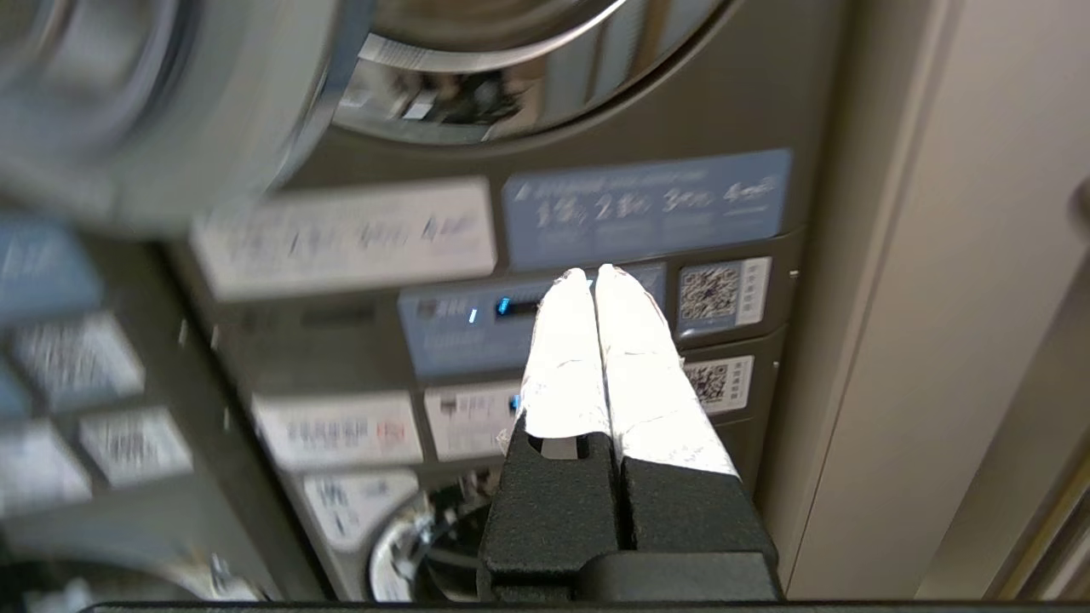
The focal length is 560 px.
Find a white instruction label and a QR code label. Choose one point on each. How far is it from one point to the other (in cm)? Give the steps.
White instruction label: pixel (395, 235), depth ≈ 53.0 cm
QR code label: pixel (720, 377), depth ≈ 68.7 cm
Difference across the image ≈ 39.1 cm
Depth difference = 68.7 - 53.0 = 15.7 cm
Total distance = sqrt(difference across the image^2 + depth difference^2) = sqrt(39.1^2 + 15.7^2) = 42.1 cm
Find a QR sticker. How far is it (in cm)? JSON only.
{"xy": [709, 283], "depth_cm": 60.6}
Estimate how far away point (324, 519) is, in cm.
75.2
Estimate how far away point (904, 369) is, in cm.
69.3
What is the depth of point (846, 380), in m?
0.702
